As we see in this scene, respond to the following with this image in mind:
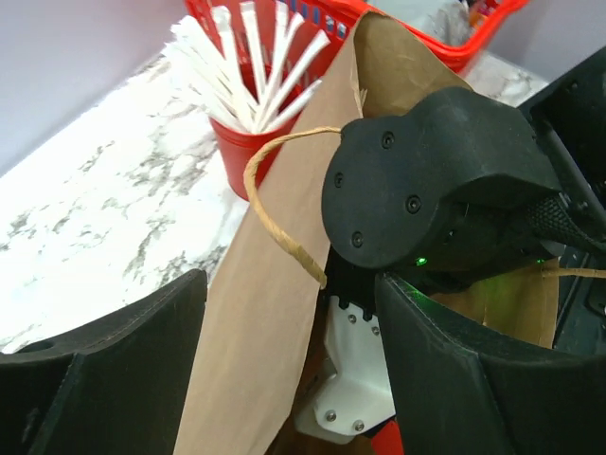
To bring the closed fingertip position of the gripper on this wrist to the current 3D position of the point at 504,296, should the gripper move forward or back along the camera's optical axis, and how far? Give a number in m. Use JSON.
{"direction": "forward", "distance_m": 0.066}

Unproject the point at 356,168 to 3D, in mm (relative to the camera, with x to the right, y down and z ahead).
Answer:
(20, -25, 147)

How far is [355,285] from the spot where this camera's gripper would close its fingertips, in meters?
0.090

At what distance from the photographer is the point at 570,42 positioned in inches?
23.98

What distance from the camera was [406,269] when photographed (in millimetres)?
141

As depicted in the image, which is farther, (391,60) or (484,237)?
(391,60)

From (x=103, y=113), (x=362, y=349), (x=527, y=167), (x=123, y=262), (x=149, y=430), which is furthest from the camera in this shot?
(x=103, y=113)

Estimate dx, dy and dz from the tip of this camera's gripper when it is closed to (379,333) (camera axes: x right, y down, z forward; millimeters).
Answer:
(51, 43, 77)

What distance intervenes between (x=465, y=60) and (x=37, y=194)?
1.868 feet

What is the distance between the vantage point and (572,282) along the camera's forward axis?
1.611ft

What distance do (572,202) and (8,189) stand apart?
0.656 m

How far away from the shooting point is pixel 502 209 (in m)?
0.141

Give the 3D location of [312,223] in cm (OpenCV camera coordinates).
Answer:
(0.4, -0.5, 20.4)

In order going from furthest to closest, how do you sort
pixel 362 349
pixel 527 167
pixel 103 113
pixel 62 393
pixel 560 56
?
pixel 560 56 > pixel 103 113 > pixel 362 349 > pixel 527 167 > pixel 62 393

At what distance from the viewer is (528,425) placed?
0.054 meters

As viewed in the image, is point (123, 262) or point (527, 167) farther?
point (123, 262)

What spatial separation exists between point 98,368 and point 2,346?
502 mm

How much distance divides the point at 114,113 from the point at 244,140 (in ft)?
1.040

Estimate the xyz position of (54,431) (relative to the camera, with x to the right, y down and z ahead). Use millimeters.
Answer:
(-43, 34, 62)

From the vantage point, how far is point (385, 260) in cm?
13.3

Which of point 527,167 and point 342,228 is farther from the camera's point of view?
point 342,228

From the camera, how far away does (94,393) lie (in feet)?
0.234

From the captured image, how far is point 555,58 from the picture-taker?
63.6 cm

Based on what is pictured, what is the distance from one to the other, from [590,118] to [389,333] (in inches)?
4.80

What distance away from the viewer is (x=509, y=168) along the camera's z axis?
117 mm

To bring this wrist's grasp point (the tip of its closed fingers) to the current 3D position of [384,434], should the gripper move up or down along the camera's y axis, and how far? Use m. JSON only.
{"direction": "down", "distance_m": 0.091}

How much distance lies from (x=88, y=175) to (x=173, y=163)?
124mm
